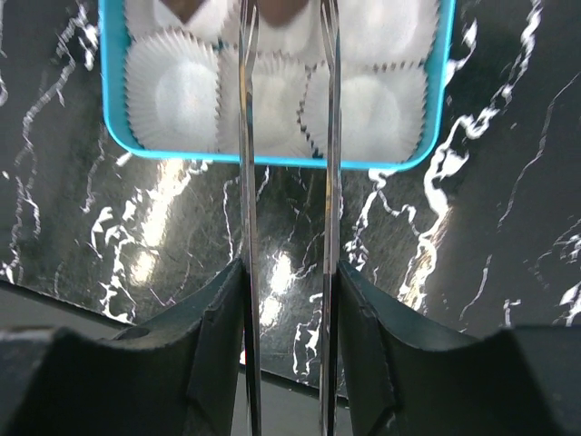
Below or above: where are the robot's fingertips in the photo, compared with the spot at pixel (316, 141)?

Below.

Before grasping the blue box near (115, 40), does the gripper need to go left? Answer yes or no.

Yes.

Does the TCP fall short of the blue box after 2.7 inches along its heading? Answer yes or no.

Yes.

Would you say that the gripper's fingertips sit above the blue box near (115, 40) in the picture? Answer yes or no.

No.

